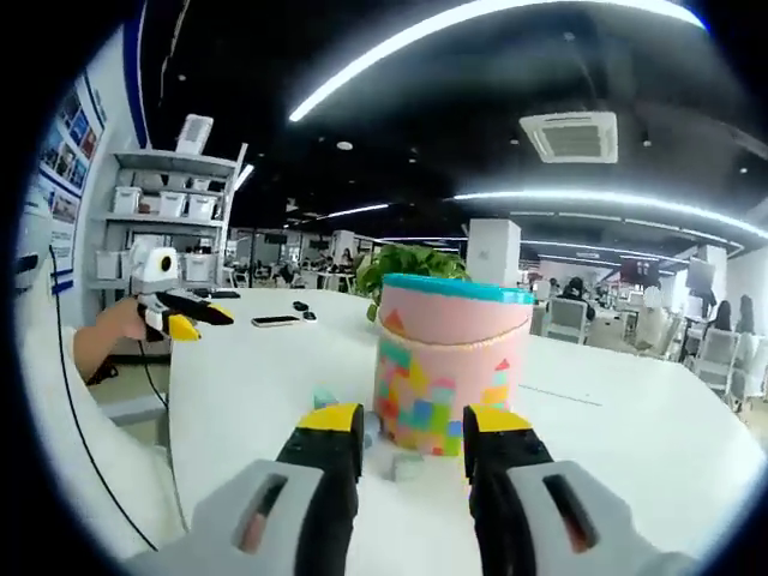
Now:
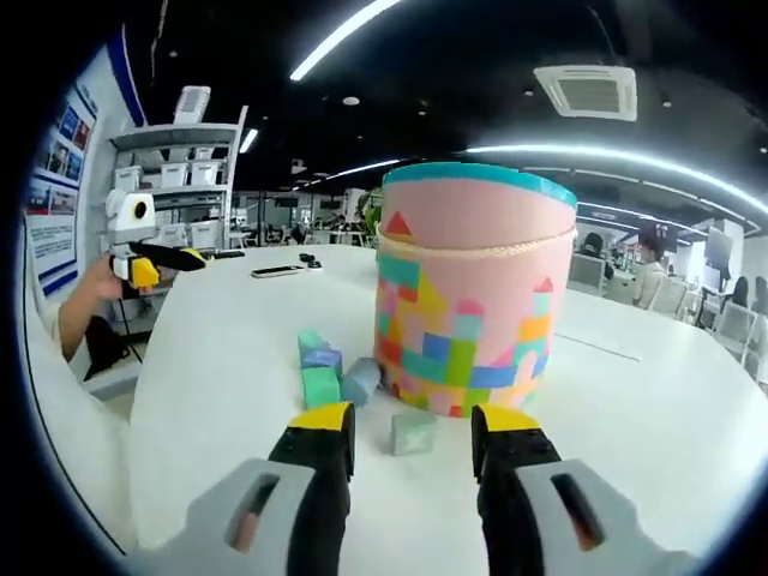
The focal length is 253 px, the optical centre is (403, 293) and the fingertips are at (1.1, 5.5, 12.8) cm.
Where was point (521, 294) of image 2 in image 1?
[483, 373]
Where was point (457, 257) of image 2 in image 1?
[438, 349]
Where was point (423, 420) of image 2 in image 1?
[414, 459]
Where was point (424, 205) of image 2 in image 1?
[414, 309]
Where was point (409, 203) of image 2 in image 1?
[403, 305]
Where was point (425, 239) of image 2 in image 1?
[415, 334]
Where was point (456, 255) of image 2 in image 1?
[437, 348]
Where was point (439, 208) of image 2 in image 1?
[425, 313]
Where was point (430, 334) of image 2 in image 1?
[418, 399]
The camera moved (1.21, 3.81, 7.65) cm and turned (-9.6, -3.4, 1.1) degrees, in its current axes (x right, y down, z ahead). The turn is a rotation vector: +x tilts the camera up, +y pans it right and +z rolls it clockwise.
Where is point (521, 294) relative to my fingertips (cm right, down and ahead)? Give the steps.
Same point in image 1: (483, 373)
Lens distortion: too large to triangulate
Estimated depth ≈ 16.7 cm
Right of the camera ≈ 8.4 cm
Down from the camera ≈ 0.1 cm
From the fingertips = (right, down, depth) − fingertips = (8.4, 0.1, 16.7) − (1.1, 5.5, 12.8) = (7.3, -5.4, 3.9) cm
Is that point where the fingertips would close? no
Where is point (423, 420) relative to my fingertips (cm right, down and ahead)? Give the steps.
Same point in image 1: (414, 459)
Lens distortion: too large to triangulate
Estimated depth ≈ 15.3 cm
Right of the camera ≈ 1.3 cm
Down from the camera ≈ 8.5 cm
From the fingertips = (right, down, depth) − fingertips = (1.3, 8.5, 15.3) − (1.1, 5.5, 12.8) = (0.2, 3.0, 2.5) cm
Is that point where the fingertips would close? no
